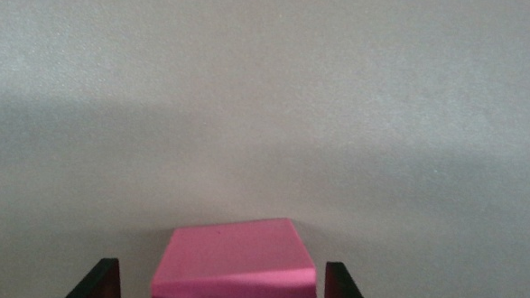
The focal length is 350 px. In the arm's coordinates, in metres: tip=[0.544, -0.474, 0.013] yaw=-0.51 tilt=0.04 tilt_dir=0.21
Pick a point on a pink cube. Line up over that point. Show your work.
Pink cube: at (235, 293)
Where the gripper would land: (222, 279)
Offset right in the image ~ 0.006 m
Offset up in the image ~ 0.014 m (as if seen from straight overhead; perspective puts the point's pixel below the landing spot)
Image right, in the arm's axes = (cos(yaw), sin(yaw)) = (cos(-0.51), sin(-0.51)) = (0.873, -0.488)
Image up, in the arm's axes = (-sin(yaw), cos(yaw)) = (0.488, 0.873)
Move = offset right * image right + offset up * image up = 0.006 * (0.873, -0.488) + 0.014 * (0.488, 0.873) = (0.012, 0.009) m
Target = tip + move = (0.544, -0.474) + (0.012, 0.009) = (0.556, -0.465) m
Distance to move = sqrt(0.012**2 + 0.009**2) = 0.015 m
Lined up before the move (within 0.02 m)? 0.015 < 0.02, so yes
